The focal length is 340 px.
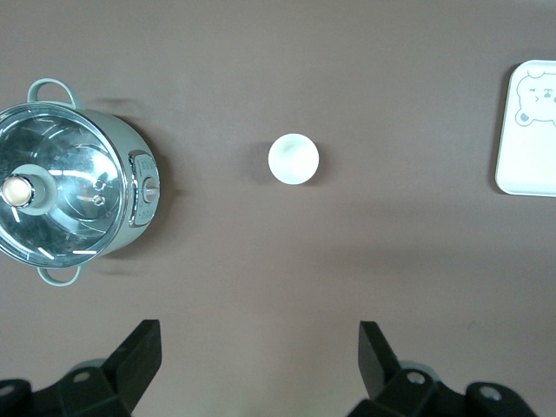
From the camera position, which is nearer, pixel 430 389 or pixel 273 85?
pixel 430 389

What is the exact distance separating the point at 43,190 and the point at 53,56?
0.293 m

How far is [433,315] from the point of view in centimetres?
62.9

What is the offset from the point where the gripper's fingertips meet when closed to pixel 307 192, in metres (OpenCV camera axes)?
(0.058, -0.098, 0.442)

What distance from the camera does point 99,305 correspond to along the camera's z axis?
656 millimetres

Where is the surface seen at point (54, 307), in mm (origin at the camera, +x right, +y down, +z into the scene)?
(-449, 190, 661)

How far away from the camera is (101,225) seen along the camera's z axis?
0.541 m

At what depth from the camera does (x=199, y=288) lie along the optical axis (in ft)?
2.105

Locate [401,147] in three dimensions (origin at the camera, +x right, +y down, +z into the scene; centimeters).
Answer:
(21.2, -11.4, 58.7)

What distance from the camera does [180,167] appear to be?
24.01 inches

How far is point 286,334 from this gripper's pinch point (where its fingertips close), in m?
0.514

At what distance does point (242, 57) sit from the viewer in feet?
1.893

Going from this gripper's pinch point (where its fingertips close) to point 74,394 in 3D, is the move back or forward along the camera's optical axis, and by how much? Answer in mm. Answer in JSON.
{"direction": "back", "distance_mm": 68}

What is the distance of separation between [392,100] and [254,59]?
0.246 m

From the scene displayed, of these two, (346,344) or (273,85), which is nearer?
(273,85)

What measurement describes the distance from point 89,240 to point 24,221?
0.317ft

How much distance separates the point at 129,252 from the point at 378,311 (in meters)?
0.483

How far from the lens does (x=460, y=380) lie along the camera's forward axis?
2.117 feet

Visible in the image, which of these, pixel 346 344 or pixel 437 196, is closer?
pixel 437 196

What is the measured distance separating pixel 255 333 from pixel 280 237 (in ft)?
0.640

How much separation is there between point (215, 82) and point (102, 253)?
33.8cm

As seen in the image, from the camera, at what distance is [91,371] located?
0.108 m

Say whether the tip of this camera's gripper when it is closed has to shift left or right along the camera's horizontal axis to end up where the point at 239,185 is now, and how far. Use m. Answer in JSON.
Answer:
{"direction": "left", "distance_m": 0.064}

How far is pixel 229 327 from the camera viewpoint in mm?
650

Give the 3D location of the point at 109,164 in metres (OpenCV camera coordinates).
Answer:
(-0.282, -0.078, 0.549)
